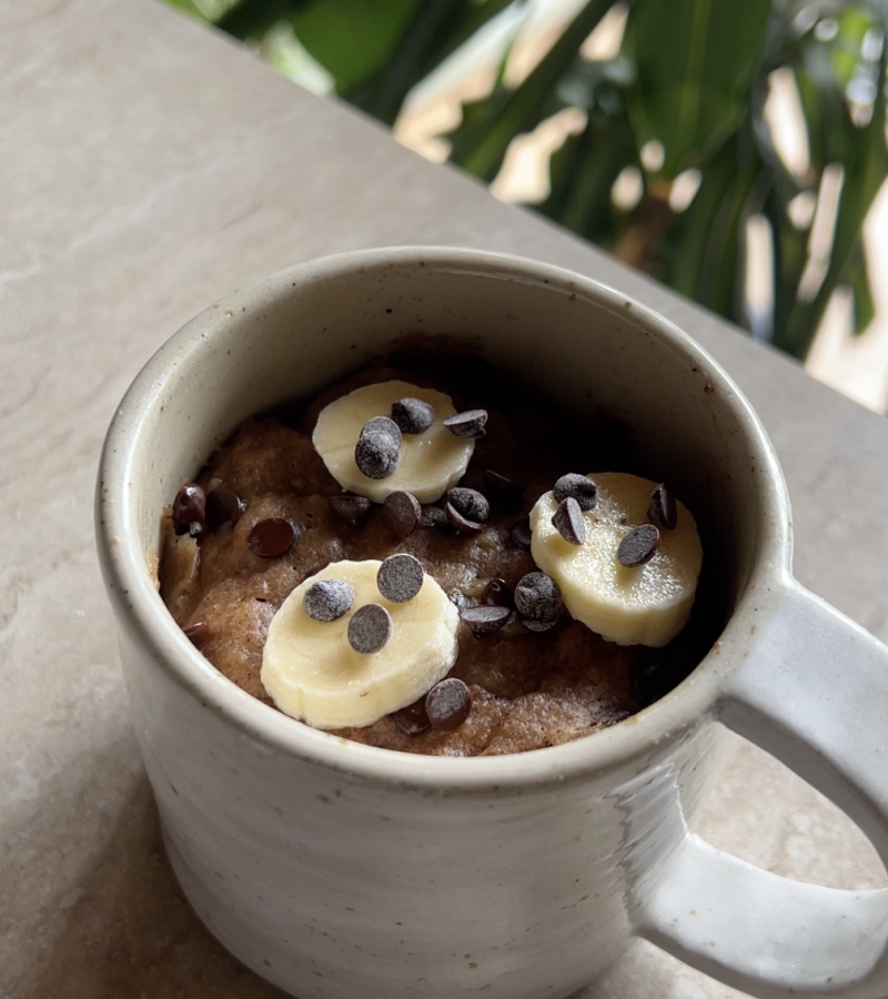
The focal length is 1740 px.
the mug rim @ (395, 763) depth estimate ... 196 mm
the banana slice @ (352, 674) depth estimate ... 225 mm
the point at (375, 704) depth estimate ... 225 mm
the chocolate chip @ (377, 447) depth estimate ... 249 mm
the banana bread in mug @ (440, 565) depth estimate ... 247 mm
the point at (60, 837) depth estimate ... 265 mm
